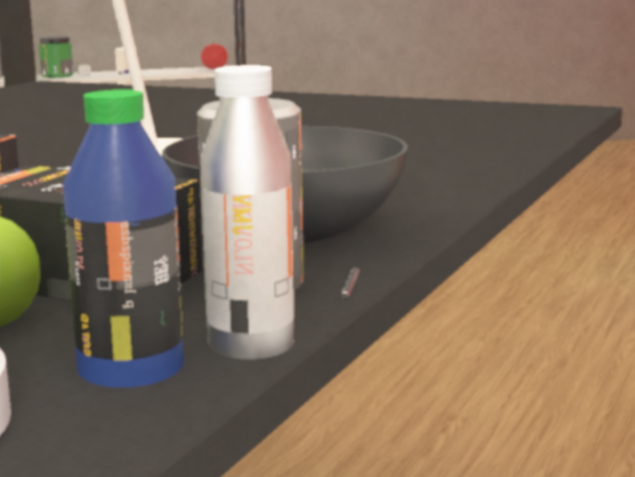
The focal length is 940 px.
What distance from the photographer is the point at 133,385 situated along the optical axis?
482mm

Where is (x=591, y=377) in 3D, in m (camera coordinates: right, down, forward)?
(0.561, 0.285, 2.015)

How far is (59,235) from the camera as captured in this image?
0.593 metres

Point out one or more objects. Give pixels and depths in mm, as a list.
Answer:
- bottle (246, 220): 494 mm

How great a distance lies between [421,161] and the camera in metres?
1.011

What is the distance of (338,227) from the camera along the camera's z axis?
2.309ft

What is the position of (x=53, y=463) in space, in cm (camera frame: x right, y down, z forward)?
(-11.6, 9.9, 40.8)

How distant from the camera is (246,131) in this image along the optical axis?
48.8 centimetres

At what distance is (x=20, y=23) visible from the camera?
85.27 inches

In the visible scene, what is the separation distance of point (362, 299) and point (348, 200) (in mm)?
97

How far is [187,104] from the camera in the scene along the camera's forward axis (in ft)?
4.750

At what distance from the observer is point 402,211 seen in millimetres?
816
